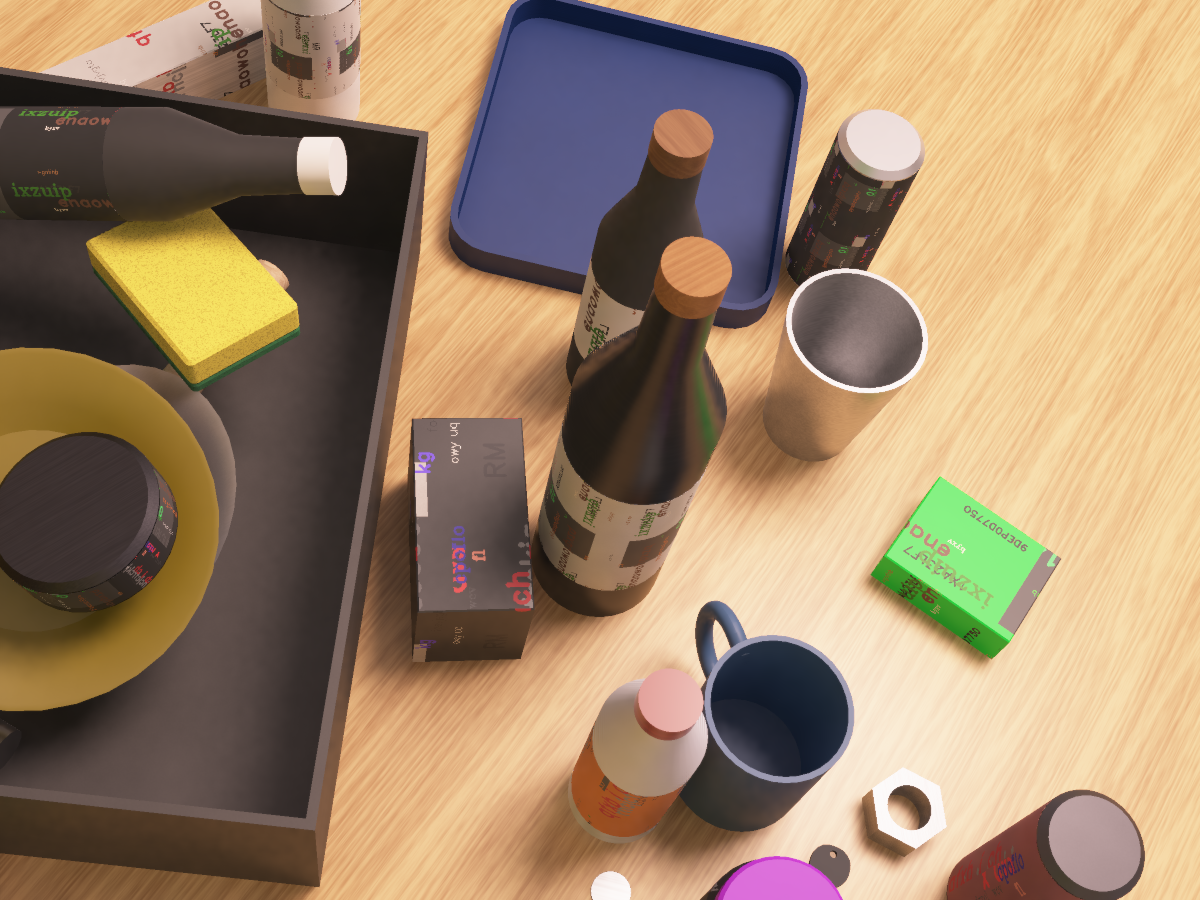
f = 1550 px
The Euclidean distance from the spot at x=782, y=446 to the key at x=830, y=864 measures 10.0 in.
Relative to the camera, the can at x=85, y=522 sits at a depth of 29.2 in.
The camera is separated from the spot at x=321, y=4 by 35.8 in.
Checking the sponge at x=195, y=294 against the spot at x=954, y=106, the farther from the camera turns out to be the spot at x=954, y=106.
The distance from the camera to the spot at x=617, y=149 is 41.1 in.
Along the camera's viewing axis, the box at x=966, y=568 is 35.6 in out.
